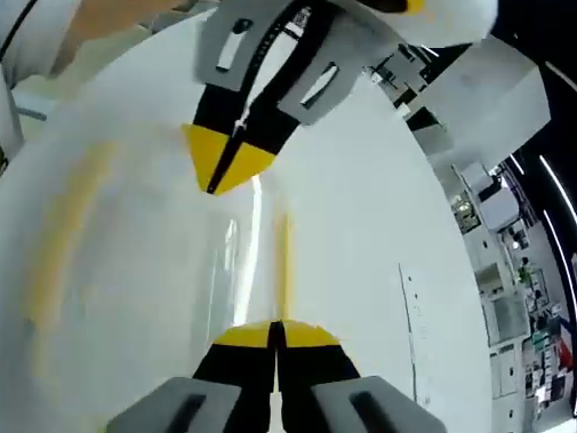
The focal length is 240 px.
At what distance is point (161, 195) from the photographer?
0.688 ft

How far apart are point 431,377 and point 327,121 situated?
57.1 cm

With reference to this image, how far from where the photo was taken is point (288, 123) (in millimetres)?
115

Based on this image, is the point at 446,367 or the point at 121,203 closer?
the point at 121,203

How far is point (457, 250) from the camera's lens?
68.8 centimetres

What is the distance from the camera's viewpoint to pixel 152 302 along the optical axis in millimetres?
160

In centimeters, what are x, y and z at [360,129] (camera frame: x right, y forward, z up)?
(20.6, 63.2, 24.4)

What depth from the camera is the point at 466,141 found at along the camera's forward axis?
2.13 metres

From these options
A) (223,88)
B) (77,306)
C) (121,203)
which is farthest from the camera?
(121,203)

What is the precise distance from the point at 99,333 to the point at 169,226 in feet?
0.38

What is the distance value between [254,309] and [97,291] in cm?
13.8

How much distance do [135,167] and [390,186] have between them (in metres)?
0.52

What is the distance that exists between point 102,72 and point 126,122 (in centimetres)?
13.5

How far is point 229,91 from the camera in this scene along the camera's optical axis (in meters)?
0.10

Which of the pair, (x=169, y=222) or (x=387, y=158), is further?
(x=387, y=158)

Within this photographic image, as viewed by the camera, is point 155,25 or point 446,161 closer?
point 155,25

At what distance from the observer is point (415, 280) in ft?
1.32

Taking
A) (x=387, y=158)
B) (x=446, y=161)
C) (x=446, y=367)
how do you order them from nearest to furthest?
(x=446, y=367) → (x=387, y=158) → (x=446, y=161)

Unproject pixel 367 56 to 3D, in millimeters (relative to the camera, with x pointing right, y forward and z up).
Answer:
(38, 90, 74)

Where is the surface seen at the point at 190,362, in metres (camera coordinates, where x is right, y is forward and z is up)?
(-0.075, 0.151, -0.114)

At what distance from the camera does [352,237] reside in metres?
0.35

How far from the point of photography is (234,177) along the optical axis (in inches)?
5.21

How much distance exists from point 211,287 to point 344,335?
0.16 metres
